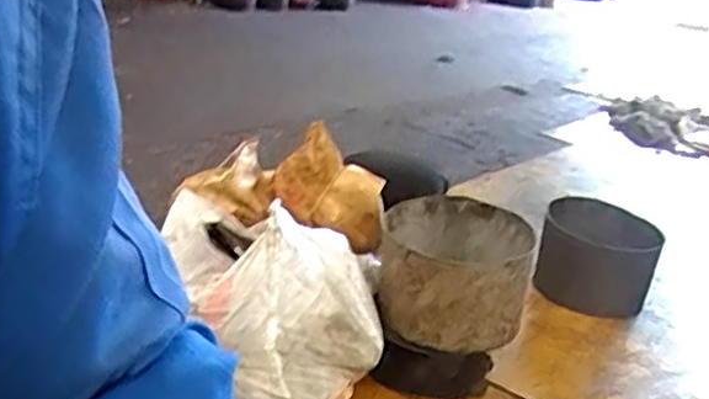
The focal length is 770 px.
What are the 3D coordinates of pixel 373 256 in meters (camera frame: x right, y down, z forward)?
(0.037, 0.110, 1.472)

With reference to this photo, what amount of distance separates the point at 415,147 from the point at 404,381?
1.33 metres

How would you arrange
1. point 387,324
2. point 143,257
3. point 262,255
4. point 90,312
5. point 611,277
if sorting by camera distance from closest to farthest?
point 90,312 → point 143,257 → point 262,255 → point 387,324 → point 611,277

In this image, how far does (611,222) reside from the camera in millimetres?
1722

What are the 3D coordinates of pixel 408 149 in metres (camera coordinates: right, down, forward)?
(0.187, -0.173, 2.667)

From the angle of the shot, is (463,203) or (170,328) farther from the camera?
(463,203)

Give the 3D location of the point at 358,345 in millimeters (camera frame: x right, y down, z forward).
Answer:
(7, 247, 1293)

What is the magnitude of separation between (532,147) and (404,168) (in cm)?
46.2

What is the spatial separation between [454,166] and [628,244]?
1022 mm

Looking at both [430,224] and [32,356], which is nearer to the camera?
[32,356]

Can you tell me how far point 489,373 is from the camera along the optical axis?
1.46 m

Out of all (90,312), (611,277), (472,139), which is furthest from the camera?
(472,139)

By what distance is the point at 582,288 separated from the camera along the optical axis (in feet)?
5.67

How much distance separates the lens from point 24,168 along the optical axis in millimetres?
270

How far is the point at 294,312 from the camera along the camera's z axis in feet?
4.00

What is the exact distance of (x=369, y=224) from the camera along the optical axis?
1497 mm

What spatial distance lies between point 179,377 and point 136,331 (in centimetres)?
3.0

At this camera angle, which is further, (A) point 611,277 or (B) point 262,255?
(A) point 611,277

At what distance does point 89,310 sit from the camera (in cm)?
31.6

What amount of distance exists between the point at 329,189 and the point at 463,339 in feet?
1.25

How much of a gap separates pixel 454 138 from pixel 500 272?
1.52 metres

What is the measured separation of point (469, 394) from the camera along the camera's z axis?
139.8 cm

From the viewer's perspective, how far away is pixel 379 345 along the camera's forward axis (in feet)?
4.37
